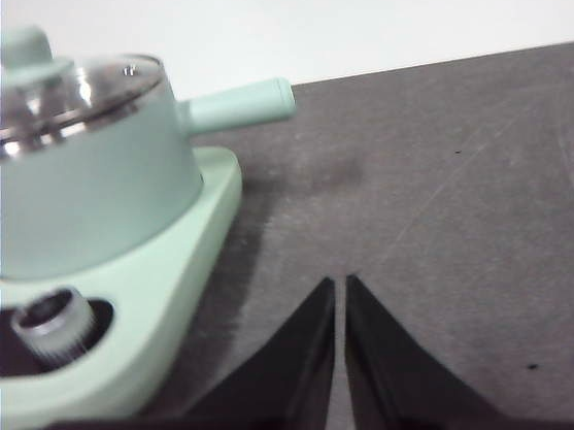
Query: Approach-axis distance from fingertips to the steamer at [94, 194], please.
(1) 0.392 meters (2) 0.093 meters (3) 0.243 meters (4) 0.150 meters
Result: 4
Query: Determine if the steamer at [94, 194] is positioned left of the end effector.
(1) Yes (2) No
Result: 1
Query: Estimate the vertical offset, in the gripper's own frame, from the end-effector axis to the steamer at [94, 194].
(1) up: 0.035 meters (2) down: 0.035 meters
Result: 2
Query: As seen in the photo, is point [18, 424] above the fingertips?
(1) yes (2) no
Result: 2
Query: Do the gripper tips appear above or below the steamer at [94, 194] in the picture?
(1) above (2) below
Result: 2
